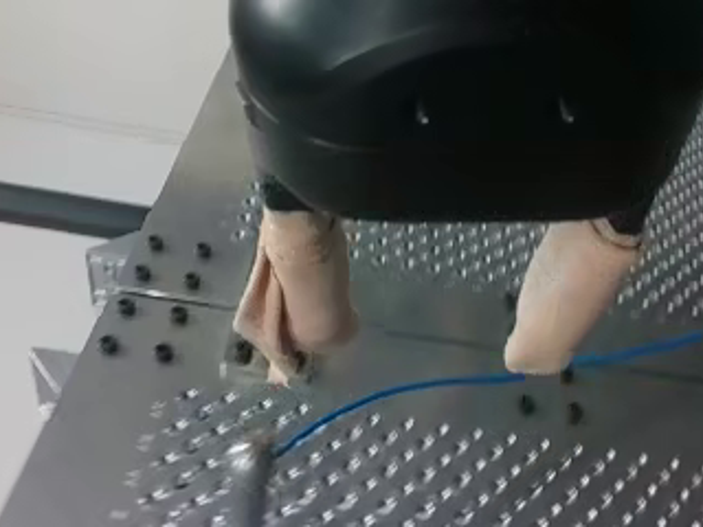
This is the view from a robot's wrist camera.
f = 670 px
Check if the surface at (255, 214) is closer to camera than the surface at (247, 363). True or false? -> False.
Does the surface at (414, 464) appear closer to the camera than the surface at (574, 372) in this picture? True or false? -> True.
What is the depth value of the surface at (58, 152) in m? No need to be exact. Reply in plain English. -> The distance between the lens and the surface at (58, 152) is 1.54 metres.
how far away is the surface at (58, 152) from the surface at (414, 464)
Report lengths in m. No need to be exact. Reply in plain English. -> The surface at (58, 152) lies at a distance from the surface at (414, 464) of about 1.42 metres.
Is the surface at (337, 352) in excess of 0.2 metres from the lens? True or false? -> True.
